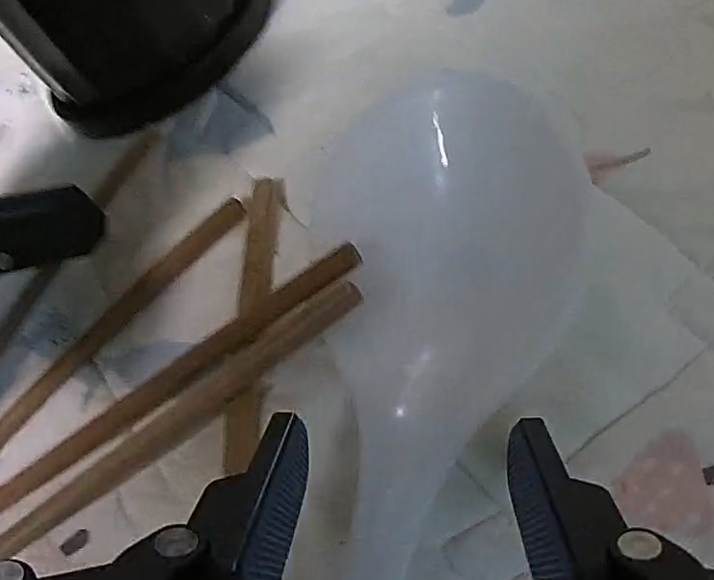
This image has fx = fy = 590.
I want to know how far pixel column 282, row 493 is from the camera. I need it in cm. 10.0
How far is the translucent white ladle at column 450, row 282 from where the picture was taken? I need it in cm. 14.9
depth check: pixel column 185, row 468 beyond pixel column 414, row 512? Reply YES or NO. YES
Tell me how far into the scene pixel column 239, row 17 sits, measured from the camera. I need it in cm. 21.3
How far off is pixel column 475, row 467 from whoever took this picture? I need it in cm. 13.1
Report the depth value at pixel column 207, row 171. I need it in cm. 19.8
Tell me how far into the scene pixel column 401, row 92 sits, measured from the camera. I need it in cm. 18.4
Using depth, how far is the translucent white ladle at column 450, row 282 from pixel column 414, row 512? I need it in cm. 5.8
